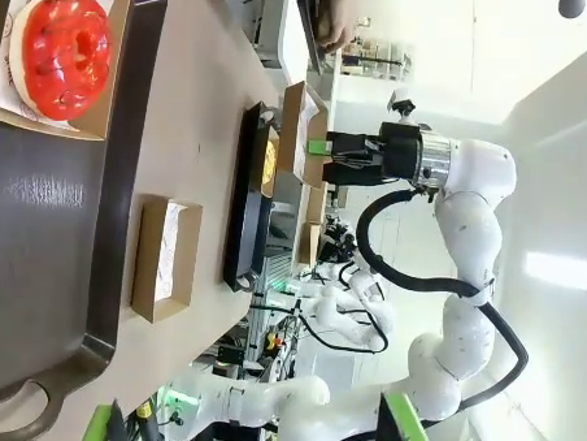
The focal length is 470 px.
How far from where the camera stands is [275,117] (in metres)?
1.064

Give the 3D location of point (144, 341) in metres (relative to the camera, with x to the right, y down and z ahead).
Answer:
(-0.192, 0.156, 0.576)

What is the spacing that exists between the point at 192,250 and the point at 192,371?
58.9 centimetres

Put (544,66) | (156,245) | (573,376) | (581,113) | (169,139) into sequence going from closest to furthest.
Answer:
(156,245) → (169,139) → (573,376) → (581,113) → (544,66)

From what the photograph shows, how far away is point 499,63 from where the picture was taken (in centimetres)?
437.6

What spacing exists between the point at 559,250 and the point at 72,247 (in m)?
3.289

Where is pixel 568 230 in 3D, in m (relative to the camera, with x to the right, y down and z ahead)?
(1.884, 0.040, 2.860)

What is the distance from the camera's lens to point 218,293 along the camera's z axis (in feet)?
3.032

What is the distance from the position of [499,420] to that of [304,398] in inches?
117.69

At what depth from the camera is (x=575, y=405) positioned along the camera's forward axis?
2283 millimetres

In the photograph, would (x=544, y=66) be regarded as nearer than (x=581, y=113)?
No

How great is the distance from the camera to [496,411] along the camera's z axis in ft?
11.170

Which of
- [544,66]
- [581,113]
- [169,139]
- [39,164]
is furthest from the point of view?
[544,66]

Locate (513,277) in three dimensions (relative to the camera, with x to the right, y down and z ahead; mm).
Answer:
(1839, 447, 3621)

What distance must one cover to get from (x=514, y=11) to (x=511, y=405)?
12.287ft

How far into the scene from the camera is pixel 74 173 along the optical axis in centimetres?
36.7

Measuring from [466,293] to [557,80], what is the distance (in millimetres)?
3325

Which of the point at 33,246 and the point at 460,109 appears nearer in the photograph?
the point at 33,246

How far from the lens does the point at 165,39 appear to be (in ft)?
1.766

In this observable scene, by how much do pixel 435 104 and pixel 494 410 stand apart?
2.964 m

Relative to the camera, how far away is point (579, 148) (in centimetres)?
280.6

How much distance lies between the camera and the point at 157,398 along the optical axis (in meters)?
1.002

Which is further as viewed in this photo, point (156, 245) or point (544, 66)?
point (544, 66)
